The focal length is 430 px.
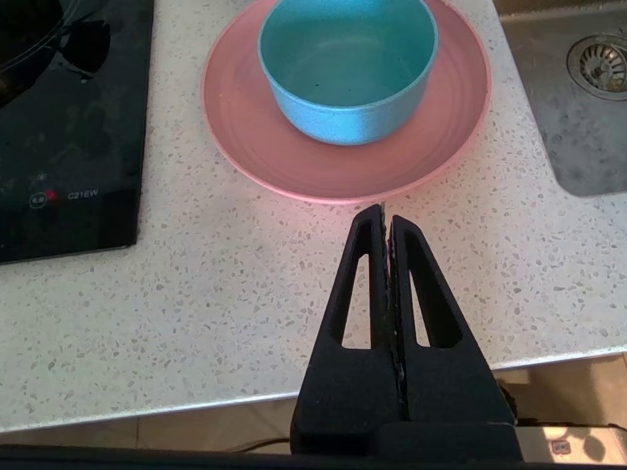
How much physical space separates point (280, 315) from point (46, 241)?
0.167 meters

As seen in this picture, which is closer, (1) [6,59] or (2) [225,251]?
(2) [225,251]

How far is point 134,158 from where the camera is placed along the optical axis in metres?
0.308

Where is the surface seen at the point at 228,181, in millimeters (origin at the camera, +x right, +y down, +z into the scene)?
(-57, -37, 295)

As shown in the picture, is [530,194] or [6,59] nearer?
[530,194]

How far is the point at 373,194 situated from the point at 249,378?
0.430 ft

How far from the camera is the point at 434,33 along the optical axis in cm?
25.0

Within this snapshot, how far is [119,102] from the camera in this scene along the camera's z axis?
12.92 inches

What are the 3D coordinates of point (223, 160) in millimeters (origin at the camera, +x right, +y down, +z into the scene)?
(-62, -52, 302)

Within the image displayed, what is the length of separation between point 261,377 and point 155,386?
0.063 meters

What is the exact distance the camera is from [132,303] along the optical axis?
0.893 feet

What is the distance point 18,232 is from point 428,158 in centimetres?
27.9

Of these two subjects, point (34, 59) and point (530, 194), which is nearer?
point (530, 194)

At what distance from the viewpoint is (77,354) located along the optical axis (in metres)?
0.265

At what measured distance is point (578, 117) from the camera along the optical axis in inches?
11.15

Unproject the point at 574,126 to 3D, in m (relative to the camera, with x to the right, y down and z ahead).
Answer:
(0.182, -0.076, 0.281)

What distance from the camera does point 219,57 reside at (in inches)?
12.02

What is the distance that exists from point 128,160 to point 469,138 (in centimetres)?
23.2

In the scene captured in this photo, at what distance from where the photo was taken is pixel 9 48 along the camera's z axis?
36.2 cm

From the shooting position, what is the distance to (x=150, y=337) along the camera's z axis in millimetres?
263

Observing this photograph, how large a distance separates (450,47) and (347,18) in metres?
0.075
